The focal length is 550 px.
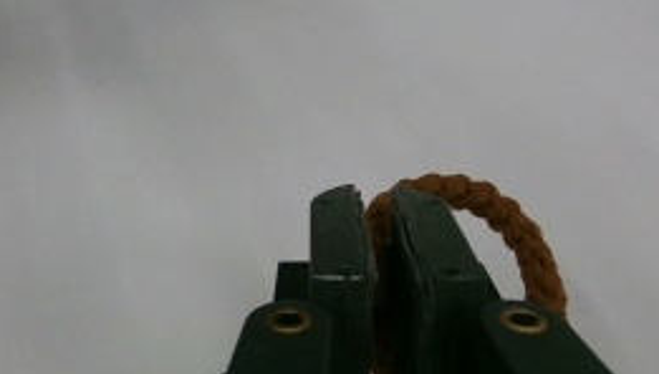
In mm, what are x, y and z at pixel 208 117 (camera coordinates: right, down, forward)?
(-45, -25, 202)

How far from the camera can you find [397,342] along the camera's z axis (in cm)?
8.7

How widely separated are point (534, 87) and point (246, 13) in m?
0.123

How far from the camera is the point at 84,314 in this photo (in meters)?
0.157

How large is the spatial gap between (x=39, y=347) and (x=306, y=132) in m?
0.109

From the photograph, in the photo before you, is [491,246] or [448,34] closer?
[491,246]

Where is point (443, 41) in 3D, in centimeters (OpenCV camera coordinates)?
(4.7, -6.1, 23.1)

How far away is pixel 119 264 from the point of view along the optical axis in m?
0.167

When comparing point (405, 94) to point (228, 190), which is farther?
point (405, 94)

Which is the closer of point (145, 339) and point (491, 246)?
point (145, 339)

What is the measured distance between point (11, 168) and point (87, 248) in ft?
0.148

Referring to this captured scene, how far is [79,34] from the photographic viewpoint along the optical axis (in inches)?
8.87

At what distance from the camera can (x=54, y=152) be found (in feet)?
0.624

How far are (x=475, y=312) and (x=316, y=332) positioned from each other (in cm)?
2.3

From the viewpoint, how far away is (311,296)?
3.04 inches

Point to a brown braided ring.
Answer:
(511, 231)

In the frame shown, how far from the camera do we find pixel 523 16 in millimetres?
242

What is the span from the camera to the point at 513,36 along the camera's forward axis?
0.234m
